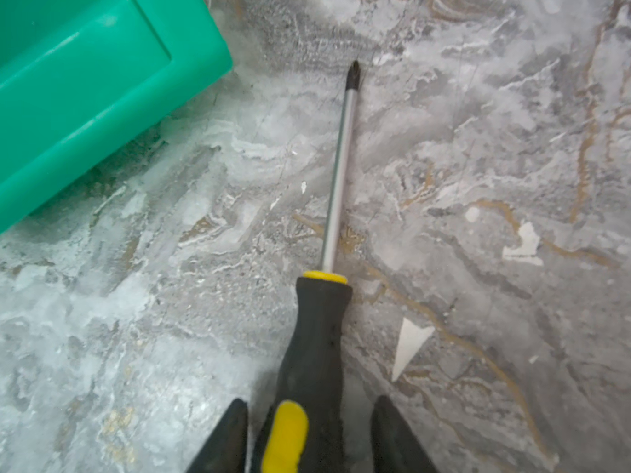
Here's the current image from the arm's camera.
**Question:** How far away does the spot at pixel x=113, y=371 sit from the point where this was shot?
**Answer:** 0.109 m

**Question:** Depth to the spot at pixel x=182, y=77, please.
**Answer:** 0.094 m

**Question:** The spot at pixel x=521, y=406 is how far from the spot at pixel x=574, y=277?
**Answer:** 0.042 m

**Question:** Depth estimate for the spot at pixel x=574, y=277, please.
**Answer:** 0.099 m

